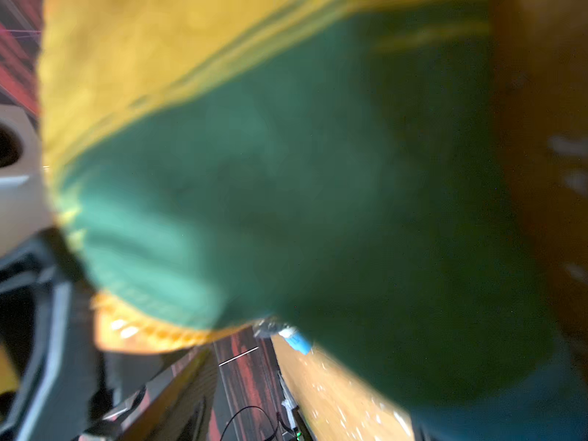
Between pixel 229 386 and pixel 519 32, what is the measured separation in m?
0.833

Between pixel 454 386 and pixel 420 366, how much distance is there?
0.42 inches

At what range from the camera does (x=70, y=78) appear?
51mm

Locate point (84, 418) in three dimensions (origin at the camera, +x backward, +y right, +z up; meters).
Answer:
(-0.093, -0.075, -0.067)

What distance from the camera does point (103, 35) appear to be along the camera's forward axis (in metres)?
0.050

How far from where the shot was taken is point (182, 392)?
7.2cm

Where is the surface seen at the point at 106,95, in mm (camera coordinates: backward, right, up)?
(-49, -36, 22)

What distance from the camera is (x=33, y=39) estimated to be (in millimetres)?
450

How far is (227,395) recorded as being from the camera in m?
0.690

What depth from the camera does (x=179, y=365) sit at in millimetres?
582

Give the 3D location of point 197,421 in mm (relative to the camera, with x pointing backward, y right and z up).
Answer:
(-82, -31, -61)

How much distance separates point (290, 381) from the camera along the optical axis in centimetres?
52.0

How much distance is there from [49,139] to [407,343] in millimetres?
81

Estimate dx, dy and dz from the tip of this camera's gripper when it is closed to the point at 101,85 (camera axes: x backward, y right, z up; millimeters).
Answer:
(45, -41, 74)

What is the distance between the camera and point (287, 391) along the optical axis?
0.598 metres

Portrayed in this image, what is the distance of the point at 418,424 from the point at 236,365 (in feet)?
2.513

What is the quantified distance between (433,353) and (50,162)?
0.283ft

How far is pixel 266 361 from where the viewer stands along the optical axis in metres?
0.734
